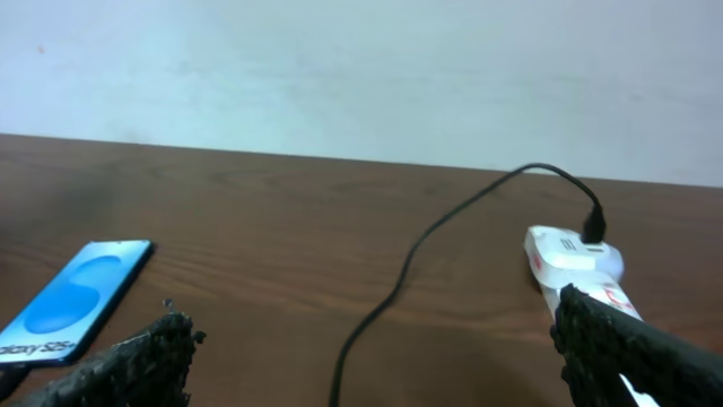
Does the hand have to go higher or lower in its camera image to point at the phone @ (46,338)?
Down.
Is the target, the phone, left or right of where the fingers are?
Left.
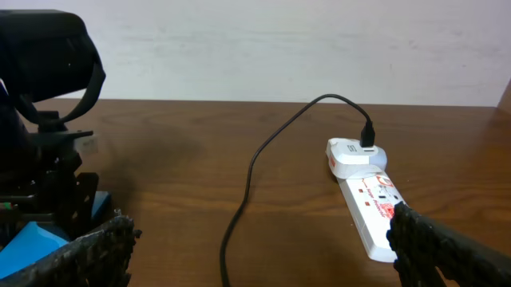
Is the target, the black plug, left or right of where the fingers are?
Right.
